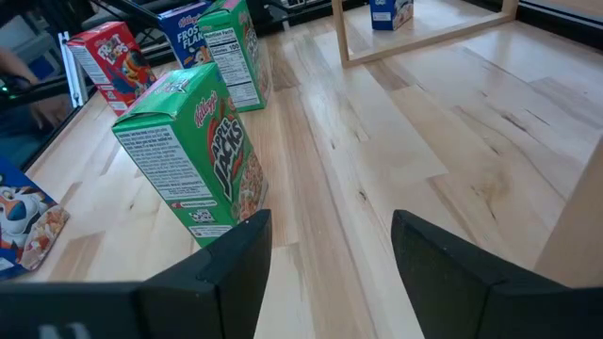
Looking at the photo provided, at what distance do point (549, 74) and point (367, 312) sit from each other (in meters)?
0.328

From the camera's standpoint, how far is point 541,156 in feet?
0.801

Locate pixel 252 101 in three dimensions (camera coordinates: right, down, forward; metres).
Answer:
(-0.069, -0.093, 0.406)

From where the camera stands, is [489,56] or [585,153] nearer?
[585,153]

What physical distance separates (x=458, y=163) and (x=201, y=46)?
374 millimetres

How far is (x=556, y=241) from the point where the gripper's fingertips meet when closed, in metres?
0.096

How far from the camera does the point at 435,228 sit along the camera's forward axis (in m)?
0.088

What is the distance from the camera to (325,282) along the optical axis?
0.207 m

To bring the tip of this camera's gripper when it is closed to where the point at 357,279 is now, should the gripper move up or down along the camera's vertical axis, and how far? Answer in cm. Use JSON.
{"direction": "down", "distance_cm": 5.4}

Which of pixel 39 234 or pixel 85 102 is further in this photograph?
pixel 85 102

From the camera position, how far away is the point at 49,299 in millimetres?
34

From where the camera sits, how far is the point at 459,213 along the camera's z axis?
0.731 ft

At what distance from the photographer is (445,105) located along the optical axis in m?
0.327

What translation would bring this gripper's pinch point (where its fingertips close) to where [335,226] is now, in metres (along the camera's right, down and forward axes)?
(0.014, 0.026, 0.131)

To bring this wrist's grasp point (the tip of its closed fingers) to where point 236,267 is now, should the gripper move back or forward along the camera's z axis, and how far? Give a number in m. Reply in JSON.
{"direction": "back", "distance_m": 0.040}

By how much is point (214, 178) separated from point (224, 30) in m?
0.223

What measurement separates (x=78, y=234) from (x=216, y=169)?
0.207 m

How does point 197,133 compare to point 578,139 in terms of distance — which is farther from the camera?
point 578,139

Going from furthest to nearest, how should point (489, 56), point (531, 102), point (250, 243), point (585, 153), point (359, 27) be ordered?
1. point (359, 27)
2. point (489, 56)
3. point (531, 102)
4. point (585, 153)
5. point (250, 243)

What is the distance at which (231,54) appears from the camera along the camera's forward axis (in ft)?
1.194

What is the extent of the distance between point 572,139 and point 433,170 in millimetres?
116

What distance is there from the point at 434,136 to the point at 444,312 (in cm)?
24.8

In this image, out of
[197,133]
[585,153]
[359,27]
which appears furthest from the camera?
[359,27]

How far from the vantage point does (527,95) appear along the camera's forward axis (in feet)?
1.011

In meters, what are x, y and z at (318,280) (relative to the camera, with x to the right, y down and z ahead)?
(0.010, 0.076, 0.209)

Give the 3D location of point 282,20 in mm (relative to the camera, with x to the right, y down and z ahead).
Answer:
(-50, -333, 669)

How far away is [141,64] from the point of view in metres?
0.489
